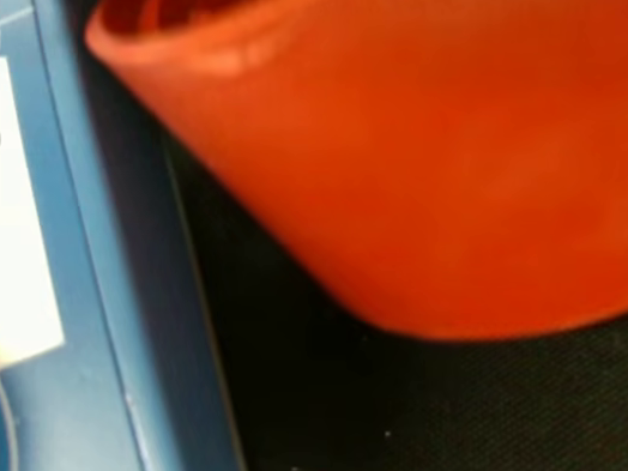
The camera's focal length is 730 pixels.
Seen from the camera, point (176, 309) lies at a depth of 8.7 cm.
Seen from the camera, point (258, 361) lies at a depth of 11.6 cm.
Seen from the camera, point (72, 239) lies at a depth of 8.1 cm.
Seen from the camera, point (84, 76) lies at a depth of 9.1 cm.
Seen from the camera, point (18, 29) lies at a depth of 9.4 cm.
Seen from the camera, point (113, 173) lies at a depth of 8.6 cm.
